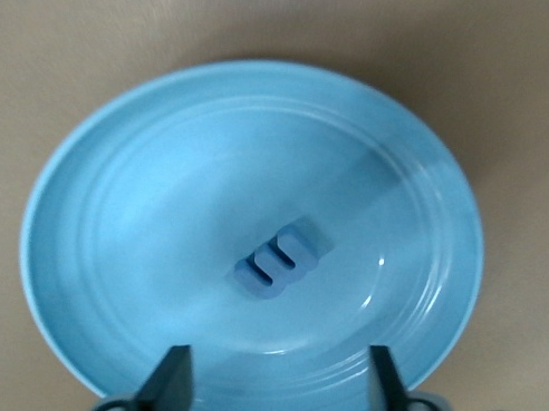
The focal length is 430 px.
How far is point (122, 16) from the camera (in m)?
0.163
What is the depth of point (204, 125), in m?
0.172
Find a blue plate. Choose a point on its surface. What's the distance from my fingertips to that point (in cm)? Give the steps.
Where the fingertips would meet: pixel (279, 365), depth ≈ 16.4 cm
Blue plate: pixel (114, 209), depth ≈ 18.5 cm
Forward = object depth − fingertip depth = 18.5 − 16.4 = 2.1 cm
Right of the fingertips ≈ -7.2 cm
Down from the fingertips ≈ -5.9 cm
Distance = √(forward² + right² + down²) = √(2.1² + (-7.2)² + (-5.9)²) = 9.5 cm
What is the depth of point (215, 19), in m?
0.166
